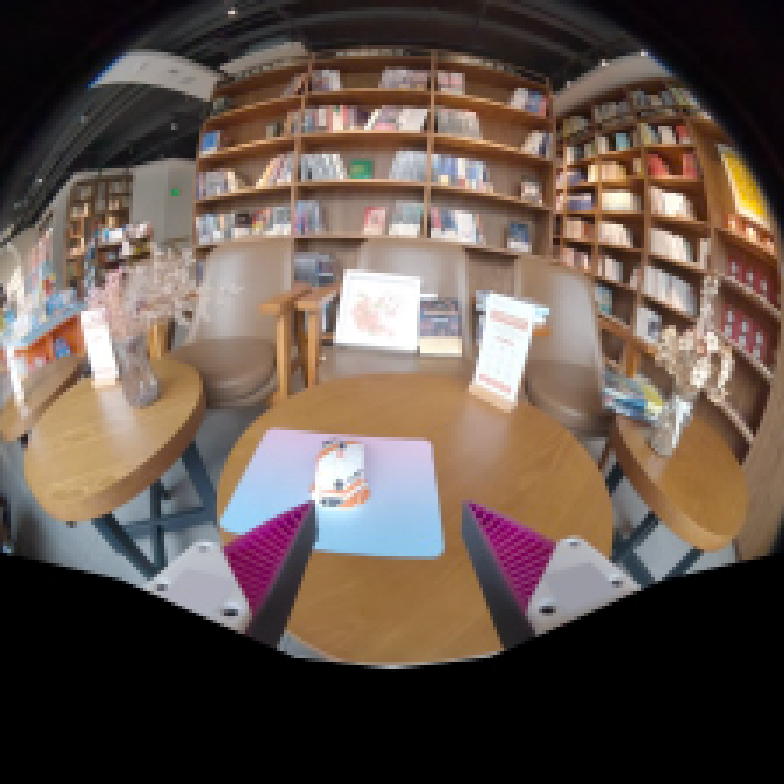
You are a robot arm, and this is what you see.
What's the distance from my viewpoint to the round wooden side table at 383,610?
24.2 centimeters
